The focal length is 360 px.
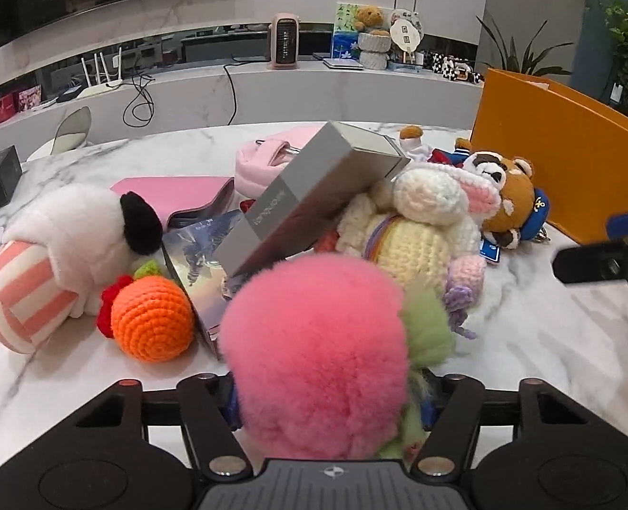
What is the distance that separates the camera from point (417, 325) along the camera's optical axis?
107mm

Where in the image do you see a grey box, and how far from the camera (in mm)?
[312,197], 133 mm

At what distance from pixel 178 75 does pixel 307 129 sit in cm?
124.4

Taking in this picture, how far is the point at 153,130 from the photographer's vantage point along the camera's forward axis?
1274mm

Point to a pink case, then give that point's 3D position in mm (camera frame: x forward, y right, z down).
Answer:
(174, 193), at (256, -107, -48)

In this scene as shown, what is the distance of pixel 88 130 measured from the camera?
116.1 cm

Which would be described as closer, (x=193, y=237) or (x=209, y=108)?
(x=193, y=237)

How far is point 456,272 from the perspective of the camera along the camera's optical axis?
0.478 ft

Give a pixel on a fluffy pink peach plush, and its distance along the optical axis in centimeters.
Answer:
[312,355], 9.9 centimeters

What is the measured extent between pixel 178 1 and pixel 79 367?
159.6 centimetres

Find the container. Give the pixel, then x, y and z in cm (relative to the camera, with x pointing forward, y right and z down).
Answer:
(583,164), at (24.0, 23.4, -8.5)

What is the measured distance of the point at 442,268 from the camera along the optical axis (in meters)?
0.145

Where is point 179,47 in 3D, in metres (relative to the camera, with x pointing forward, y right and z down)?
(1.332, -0.616, -0.941)

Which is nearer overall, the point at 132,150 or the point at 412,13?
the point at 132,150

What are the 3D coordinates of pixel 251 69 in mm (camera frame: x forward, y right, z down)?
(1275, -256, -744)

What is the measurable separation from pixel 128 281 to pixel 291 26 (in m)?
1.496

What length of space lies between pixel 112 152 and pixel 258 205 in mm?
361

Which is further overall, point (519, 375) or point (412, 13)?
point (412, 13)

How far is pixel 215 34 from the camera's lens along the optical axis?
1348 mm

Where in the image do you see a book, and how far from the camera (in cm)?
(197, 255), 20.0 cm

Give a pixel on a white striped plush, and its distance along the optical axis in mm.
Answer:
(60, 255), 147 mm

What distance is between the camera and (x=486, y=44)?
4.925 feet

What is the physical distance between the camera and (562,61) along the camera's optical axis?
169.3cm
